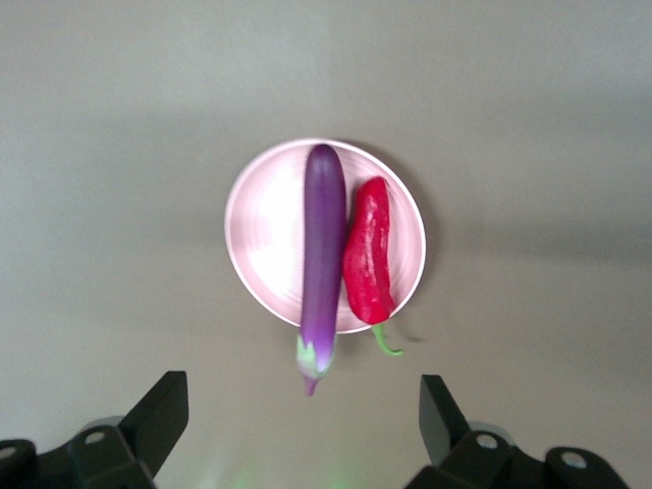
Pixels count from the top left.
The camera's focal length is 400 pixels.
> Find the depth of the pink plate at (260, 230). (in millimetres)
409
> Find the depth of pixel (321, 357). (in millimetres)
377
> what depth is pixel (545, 442) at
(in millimetres)
429
> Guess how far pixel (526, 177) is from the lens. (in millimetres)
337
